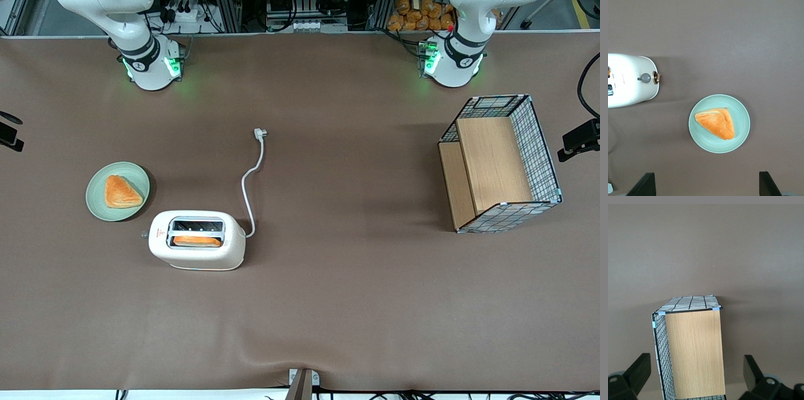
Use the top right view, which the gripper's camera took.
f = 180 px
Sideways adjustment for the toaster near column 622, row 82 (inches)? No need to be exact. 9 to the left
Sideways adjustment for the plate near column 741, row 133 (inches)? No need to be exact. 3 to the right
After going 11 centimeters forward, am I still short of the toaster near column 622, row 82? Yes.
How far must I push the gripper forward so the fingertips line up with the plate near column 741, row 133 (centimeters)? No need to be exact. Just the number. 43
